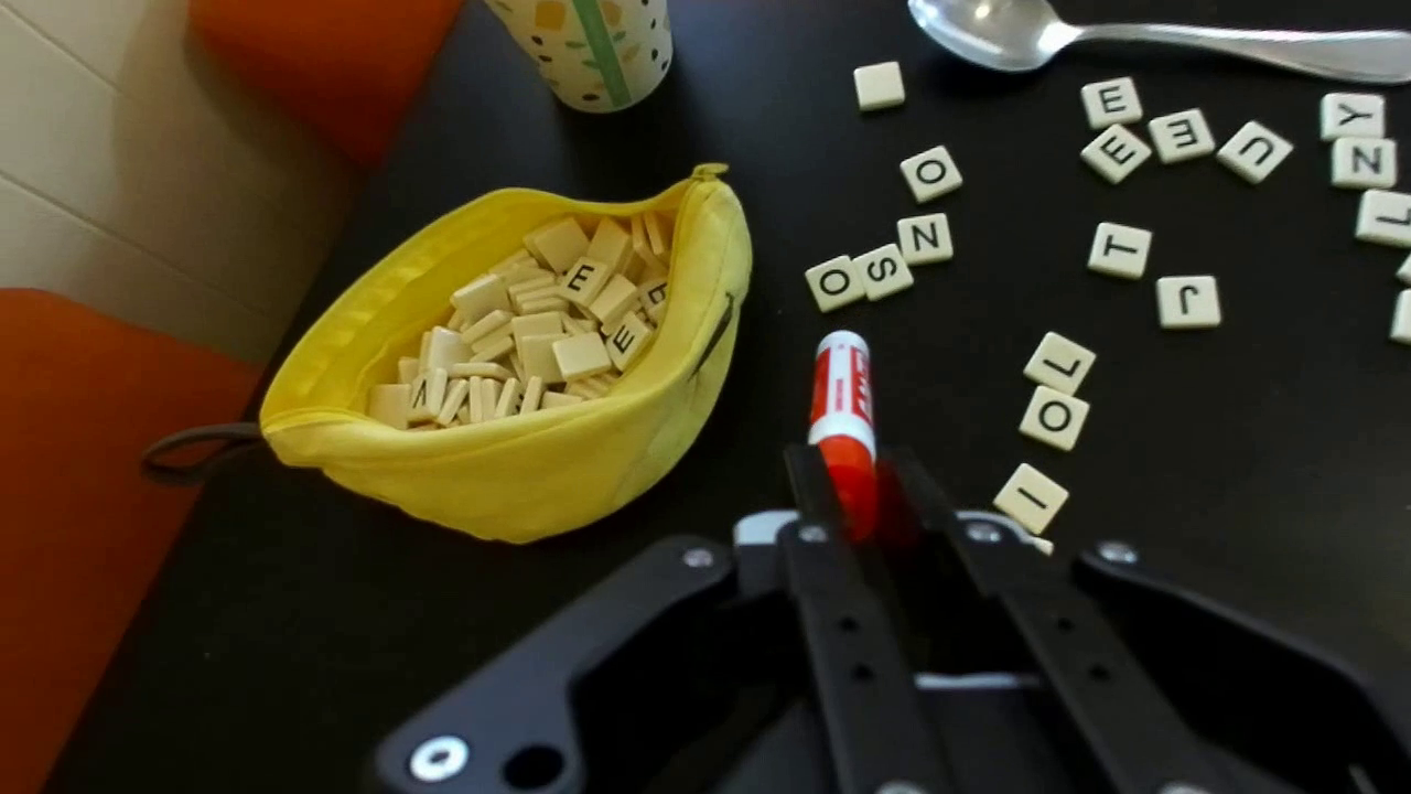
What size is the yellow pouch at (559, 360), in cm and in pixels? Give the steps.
True size ~ 17.1 cm
Edge pixels: (262, 398), (737, 338)
Apparent size = sqrt((737 - 262)**2 + (398 - 338)**2) = 479 px
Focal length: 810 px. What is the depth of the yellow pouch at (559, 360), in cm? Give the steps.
Distance = focal length * true size / apparent size = 810 * 17.1 / 479 = 28.9 cm
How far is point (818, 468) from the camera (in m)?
0.155
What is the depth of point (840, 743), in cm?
7.5
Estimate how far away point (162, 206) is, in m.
0.569
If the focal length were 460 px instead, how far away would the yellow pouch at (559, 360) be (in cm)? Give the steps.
Distance = focal length * true size / apparent size = 460 * 17.1 / 479 = 16.4 cm
